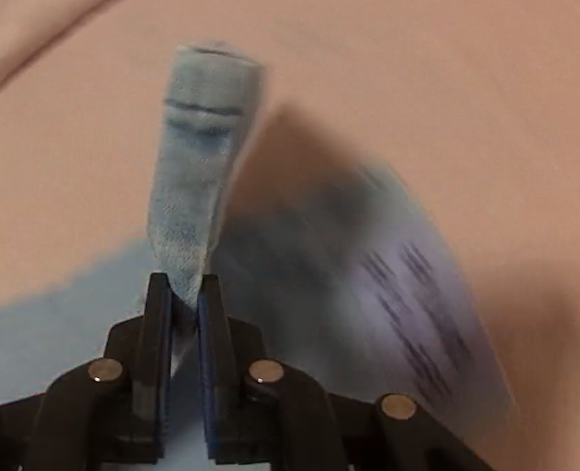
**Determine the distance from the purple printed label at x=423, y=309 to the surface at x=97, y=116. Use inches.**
Somewhere around 9.9 inches.

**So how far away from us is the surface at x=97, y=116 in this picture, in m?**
It's about 0.278 meters away.

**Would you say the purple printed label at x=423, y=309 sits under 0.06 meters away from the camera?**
no

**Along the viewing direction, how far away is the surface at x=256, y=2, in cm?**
Estimated at 27.0 centimeters.

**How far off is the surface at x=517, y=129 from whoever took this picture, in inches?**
Looks like 6.8 inches.

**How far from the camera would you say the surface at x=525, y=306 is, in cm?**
I'd say 14.5 centimeters.

